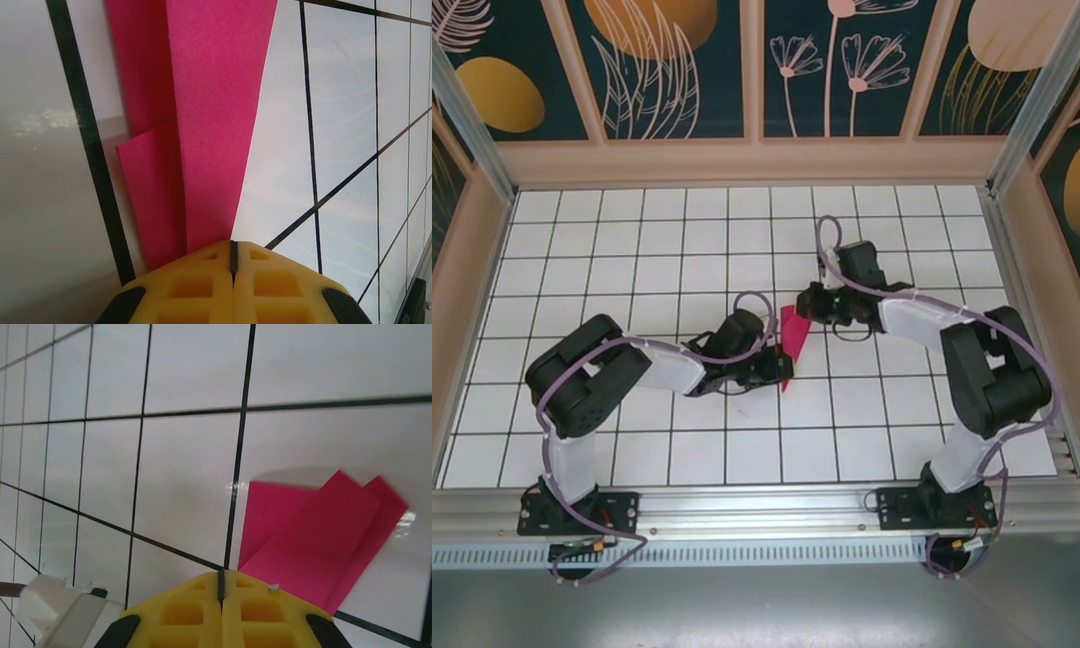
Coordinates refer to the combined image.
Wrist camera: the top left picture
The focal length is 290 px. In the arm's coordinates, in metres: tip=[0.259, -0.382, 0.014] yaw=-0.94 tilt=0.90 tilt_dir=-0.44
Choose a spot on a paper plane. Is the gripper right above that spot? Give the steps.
Paper plane: at (216, 108)
Going straight down, the gripper lands at: (220, 251)
Gap right in the image ≈ -0.008 m
Gap up in the image ≈ 0.048 m
Image right, in the arm's axes = (cos(yaw), sin(yaw)) = (cos(-0.94), sin(-0.94)) = (0.590, -0.808)
Image up, in the arm's axes = (-sin(yaw), cos(yaw)) = (0.808, 0.590)
Move = gap right × image right + gap up × image up = -0.008 × (0.590, -0.808) + 0.048 × (0.808, 0.590) = (0.034, 0.035) m
Goal = tip + move = (0.259, -0.382) + (0.034, 0.035) = (0.293, -0.347) m
Length of the move = √(0.034² + 0.035²) = 0.049 m
Lined up (within 0.02 m)? 0.049 ≥ 0.02, so no
